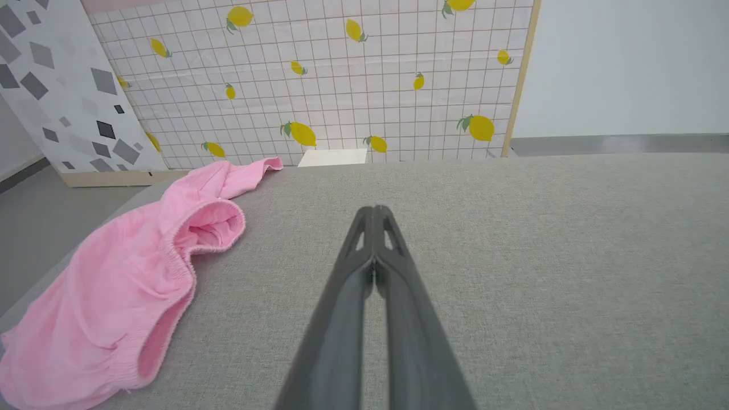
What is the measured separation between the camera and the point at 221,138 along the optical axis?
90.6 centimetres

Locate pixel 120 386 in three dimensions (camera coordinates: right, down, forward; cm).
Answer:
(-16.7, 13.2, 18.3)

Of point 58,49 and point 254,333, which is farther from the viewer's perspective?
point 58,49

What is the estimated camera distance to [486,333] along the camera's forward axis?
0.680 feet

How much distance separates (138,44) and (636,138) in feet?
5.29

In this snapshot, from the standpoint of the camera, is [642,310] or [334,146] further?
[334,146]

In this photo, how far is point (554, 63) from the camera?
856 mm

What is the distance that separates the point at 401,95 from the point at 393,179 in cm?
48.2

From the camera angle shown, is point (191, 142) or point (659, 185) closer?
point (659, 185)

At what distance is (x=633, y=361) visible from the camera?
182mm

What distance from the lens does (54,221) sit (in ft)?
3.06

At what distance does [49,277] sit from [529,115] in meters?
1.19

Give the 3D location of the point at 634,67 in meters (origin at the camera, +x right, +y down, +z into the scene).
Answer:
(0.840, -0.397, 0.839)

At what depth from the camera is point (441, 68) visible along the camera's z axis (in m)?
0.73

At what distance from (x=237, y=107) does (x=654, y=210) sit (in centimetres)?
92.9

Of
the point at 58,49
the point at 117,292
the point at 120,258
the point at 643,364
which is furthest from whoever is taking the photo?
the point at 58,49

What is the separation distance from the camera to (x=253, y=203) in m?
0.36

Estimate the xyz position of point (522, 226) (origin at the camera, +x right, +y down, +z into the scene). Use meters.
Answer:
(0.164, 0.032, 0.290)

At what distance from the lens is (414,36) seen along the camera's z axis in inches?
27.46

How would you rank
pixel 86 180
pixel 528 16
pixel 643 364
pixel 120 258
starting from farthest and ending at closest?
pixel 86 180
pixel 528 16
pixel 120 258
pixel 643 364

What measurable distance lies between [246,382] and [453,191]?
28.1 centimetres

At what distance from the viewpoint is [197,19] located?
0.70 metres

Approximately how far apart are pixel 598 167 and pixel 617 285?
0.697 ft
